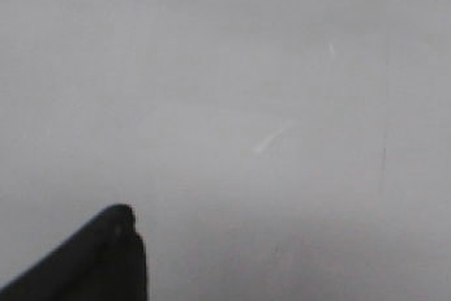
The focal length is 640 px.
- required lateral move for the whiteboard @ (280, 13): left
